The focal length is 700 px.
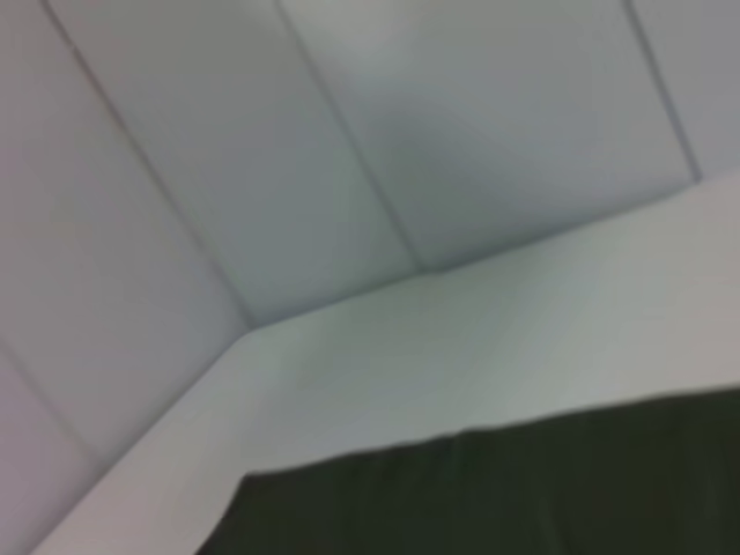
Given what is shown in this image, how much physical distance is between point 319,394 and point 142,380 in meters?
0.376

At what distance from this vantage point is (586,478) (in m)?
0.474

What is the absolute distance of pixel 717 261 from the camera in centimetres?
65.6

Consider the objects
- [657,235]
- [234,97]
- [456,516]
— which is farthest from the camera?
[234,97]

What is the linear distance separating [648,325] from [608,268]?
150 millimetres

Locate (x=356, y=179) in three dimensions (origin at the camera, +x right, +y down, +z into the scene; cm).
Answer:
(-2.9, -14.6, 101.1)

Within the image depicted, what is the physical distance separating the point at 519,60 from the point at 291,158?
36.5cm

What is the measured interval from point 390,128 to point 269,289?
387mm

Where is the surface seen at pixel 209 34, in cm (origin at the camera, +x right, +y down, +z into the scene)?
(-23.3, -34.5, 98.8)

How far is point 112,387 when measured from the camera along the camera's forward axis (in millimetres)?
1036

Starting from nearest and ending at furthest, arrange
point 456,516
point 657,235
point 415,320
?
point 456,516, point 657,235, point 415,320

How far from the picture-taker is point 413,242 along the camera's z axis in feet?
3.363

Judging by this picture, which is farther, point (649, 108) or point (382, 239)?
point (382, 239)

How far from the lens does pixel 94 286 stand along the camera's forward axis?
1045mm

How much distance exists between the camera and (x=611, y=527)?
1.392 ft

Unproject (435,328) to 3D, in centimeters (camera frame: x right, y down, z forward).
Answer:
(7.1, 5.8, 84.1)

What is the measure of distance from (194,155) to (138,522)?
56.9 cm

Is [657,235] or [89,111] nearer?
[657,235]

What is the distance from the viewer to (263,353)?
1105 millimetres

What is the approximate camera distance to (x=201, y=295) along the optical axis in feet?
3.935

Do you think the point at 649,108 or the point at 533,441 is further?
the point at 649,108

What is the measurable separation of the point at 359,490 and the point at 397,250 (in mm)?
500

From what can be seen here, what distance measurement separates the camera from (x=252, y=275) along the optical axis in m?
1.196
